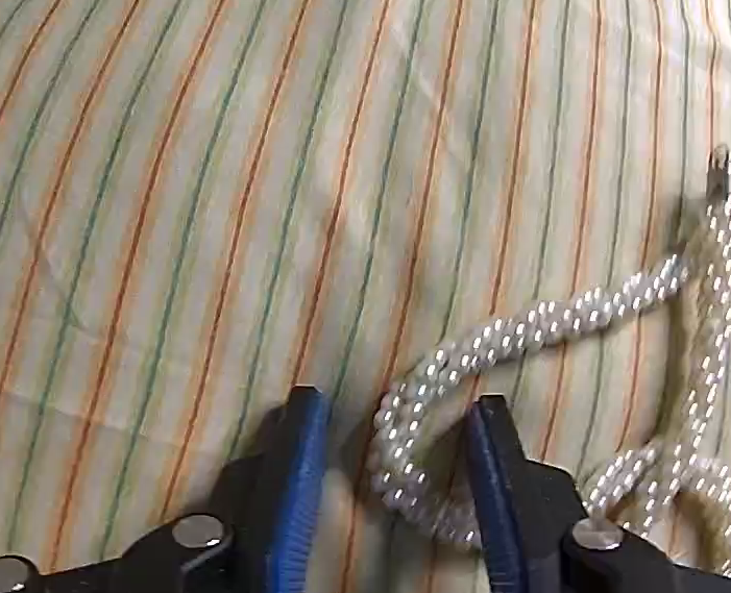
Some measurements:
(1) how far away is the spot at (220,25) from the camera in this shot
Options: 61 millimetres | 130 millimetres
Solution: 130 millimetres
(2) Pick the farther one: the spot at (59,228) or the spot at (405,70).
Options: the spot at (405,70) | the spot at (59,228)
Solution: the spot at (405,70)
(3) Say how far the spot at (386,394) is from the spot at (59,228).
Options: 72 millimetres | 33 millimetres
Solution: 72 millimetres
